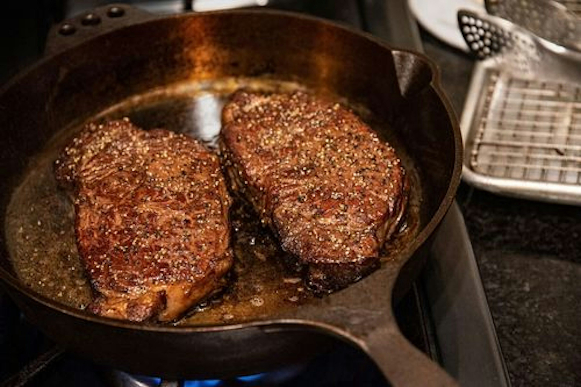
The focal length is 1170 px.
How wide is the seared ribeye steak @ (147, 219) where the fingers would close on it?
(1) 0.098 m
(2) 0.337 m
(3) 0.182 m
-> (1) 0.098 m
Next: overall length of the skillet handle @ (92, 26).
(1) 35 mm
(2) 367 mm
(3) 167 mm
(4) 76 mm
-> (4) 76 mm
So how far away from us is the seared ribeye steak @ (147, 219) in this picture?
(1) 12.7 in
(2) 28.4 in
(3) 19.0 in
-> (2) 28.4 in
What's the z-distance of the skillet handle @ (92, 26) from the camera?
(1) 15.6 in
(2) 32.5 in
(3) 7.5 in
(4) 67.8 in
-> (2) 32.5 in
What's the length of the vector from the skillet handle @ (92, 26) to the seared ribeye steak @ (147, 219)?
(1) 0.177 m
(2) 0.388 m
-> (1) 0.177 m
